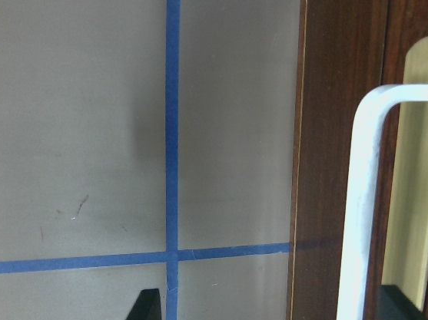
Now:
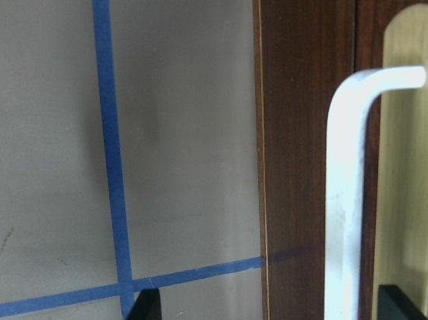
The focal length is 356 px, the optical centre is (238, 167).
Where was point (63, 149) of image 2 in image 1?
[132, 134]
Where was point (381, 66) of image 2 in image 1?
[402, 82]
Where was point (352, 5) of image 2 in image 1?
[383, 30]
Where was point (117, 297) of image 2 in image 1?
[164, 263]
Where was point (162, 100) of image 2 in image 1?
[216, 98]
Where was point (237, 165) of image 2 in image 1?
[274, 159]
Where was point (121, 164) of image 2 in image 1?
[178, 150]
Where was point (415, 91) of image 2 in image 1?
[425, 104]
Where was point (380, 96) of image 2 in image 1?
[398, 106]
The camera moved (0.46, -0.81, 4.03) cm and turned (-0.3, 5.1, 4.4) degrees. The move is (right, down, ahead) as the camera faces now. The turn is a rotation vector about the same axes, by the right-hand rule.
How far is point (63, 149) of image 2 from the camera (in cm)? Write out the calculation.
In image 1: (132, 134)
Lens distortion: small
With the camera's turn undone = (132, 134) rotated by (0.3, -5.1, -4.4) degrees = (94, 141)
Shift in x = 94 − 63 = 31 px
Pixels from centre = 94 − 238 = -144 px
Depth = (focal length × move right − pixels from centre × move ahead) ÷ shift = (356 × 0.46 − (-144) × 4.03) ÷ 31 = (163.76 − (-580.32)) ÷ 31 = 744.08 ÷ 31 = 24.0 cm
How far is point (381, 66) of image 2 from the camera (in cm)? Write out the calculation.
In image 1: (402, 82)
Lens distortion: small
With the camera's turn undone = (402, 82) rotated by (0.3, -5.1, -4.4) degrees = (358, 72)
Shift in x = 358 − 381 = -23 px
Pixels from centre = 358 − 238 = 120 px
Depth = (focal length × move right − pixels from centre × move ahead) ÷ shift = (356 × 0.46 − 120 × 4.03) ÷ (-23) = (163.76 − 483.6) ÷ (-23) = -319.84 ÷ (-23) = 13.9 cm
